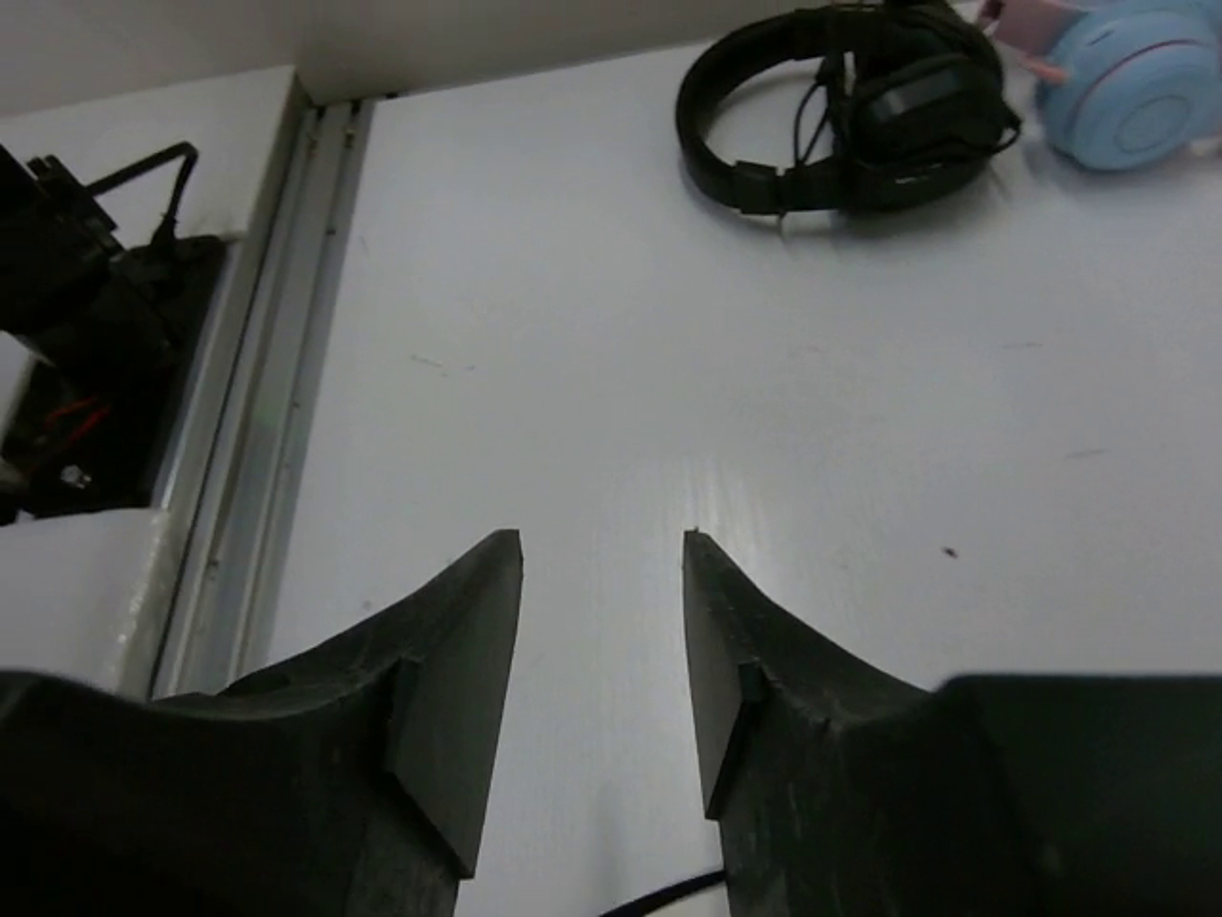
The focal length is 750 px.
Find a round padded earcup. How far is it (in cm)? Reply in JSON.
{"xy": [1138, 96], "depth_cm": 36.8}
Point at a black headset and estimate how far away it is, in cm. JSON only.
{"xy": [923, 119], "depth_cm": 37.4}
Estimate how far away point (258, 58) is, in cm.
58.3
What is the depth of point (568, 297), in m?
0.43
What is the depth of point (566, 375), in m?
0.40
